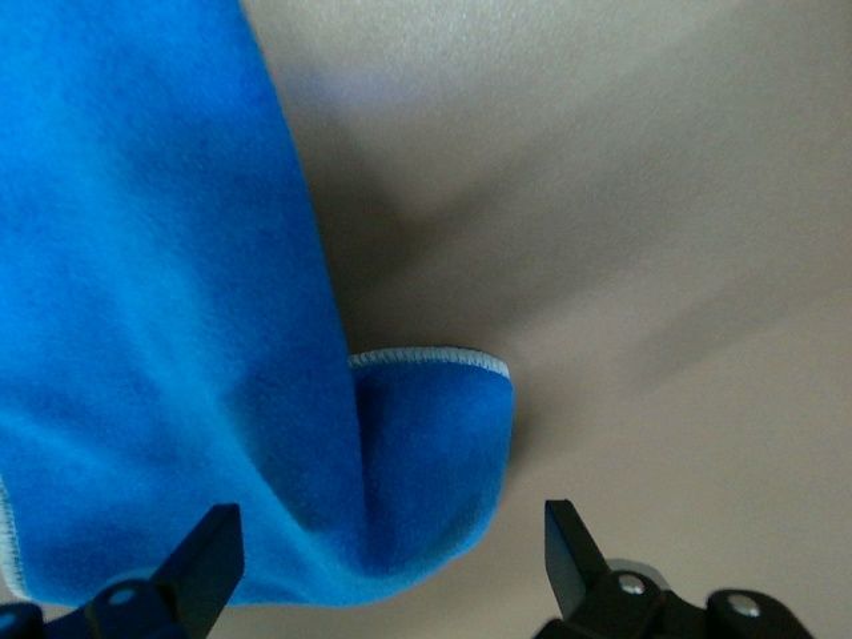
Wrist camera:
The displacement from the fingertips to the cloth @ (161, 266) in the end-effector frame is six centimetres left, eight centimetres up and two centimetres back.
